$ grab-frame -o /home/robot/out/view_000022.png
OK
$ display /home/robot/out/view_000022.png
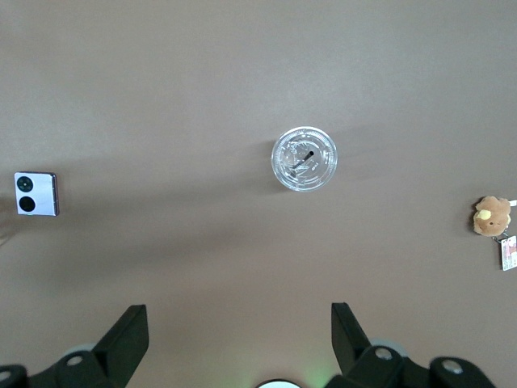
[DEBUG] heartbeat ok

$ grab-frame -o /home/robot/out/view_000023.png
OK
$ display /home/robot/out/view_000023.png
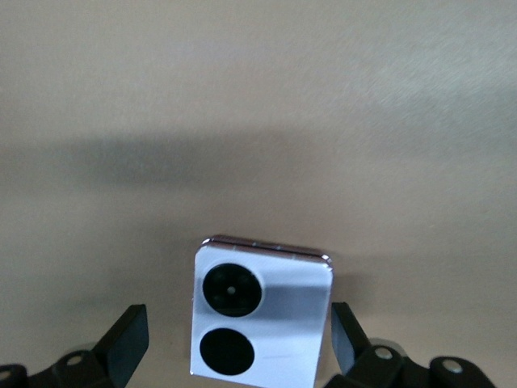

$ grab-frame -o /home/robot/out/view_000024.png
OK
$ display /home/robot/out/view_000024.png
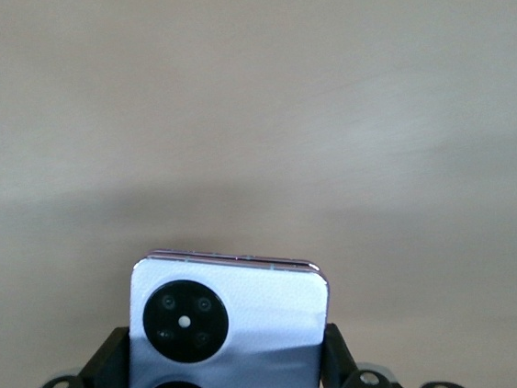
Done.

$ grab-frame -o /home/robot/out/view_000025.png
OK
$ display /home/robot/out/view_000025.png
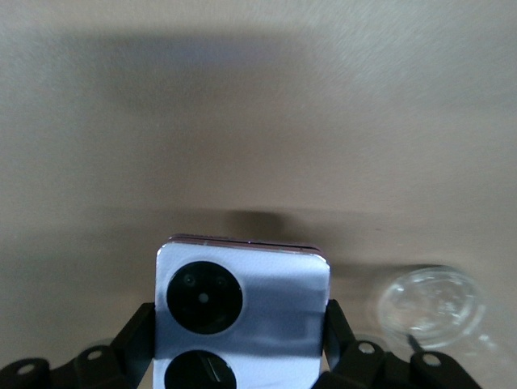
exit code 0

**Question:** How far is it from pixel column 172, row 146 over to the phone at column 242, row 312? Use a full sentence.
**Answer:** As the crow flies, pixel column 172, row 146 to the phone at column 242, row 312 is 8.5 cm.

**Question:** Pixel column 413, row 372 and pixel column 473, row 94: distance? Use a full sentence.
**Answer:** The estimated distance from pixel column 473, row 94 to pixel column 413, row 372 is 12.0 cm.

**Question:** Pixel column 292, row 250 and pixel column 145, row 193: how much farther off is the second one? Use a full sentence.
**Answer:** In this image, pixel column 145, row 193 is behind pixel column 292, row 250 by roughly 3.1 cm.

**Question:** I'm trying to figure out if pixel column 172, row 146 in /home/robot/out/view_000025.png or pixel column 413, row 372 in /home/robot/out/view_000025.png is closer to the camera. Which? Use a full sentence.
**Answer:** Looking at pixel column 172, row 146 in /home/robot/out/view_000025.png and pixel column 413, row 372 in /home/robot/out/view_000025.png, what sits nearer the lens is pixel column 413, row 372 in /home/robot/out/view_000025.png.

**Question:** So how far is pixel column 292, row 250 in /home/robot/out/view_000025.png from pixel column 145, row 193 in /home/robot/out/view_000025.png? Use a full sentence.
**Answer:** From pixel column 292, row 250 in /home/robot/out/view_000025.png to pixel column 145, row 193 in /home/robot/out/view_000025.png it is 8.4 cm.

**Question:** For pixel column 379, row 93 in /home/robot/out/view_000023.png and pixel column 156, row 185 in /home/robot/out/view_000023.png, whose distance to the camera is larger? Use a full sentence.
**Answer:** Between pixel column 379, row 93 in /home/robot/out/view_000023.png and pixel column 156, row 185 in /home/robot/out/view_000023.png, the greater distance from the camera belongs to pixel column 156, row 185 in /home/robot/out/view_000023.png.

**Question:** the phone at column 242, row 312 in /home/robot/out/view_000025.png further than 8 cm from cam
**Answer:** yes

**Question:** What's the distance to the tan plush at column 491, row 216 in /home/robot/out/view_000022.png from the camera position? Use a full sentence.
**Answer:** Along the camera's viewing axis, the tan plush at column 491, row 216 in /home/robot/out/view_000022.png is 60.4 cm out.

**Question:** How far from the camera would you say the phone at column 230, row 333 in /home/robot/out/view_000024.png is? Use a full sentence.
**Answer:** In camera coordinates, the phone at column 230, row 333 in /home/robot/out/view_000024.png has a depth of 13.4 cm.

